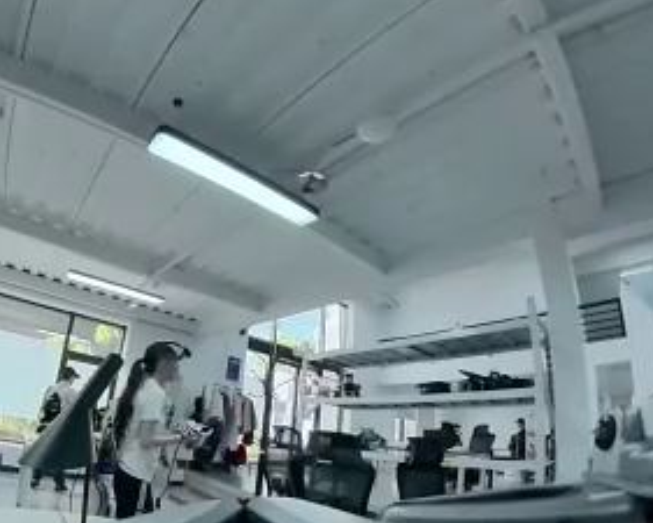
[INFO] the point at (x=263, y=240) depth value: 2.83 m
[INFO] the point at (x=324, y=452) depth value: 1.51 m
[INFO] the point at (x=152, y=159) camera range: 1.94 m
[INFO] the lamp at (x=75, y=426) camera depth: 0.43 m
